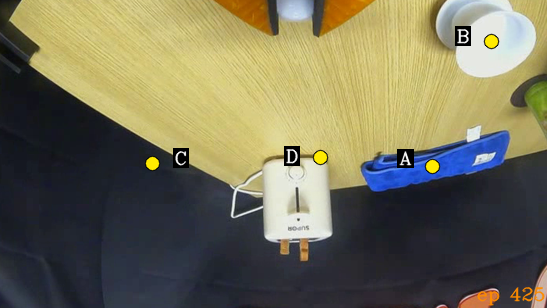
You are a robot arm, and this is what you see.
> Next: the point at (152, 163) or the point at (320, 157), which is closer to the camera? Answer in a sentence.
Between the point at (152, 163) and the point at (320, 157), the one more in the foreground is the point at (320, 157).
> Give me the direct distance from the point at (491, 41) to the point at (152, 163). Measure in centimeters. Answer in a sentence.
The estimated distance from the point at (152, 163) to the point at (491, 41) is 89.1 centimetres.
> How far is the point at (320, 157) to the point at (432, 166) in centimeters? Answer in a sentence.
The segment joining the point at (320, 157) and the point at (432, 166) has a length of 26.2 centimetres.
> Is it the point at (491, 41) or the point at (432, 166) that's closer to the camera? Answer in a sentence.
Measured from the camera, the closer of the point at (491, 41) and the point at (432, 166) is the point at (491, 41).
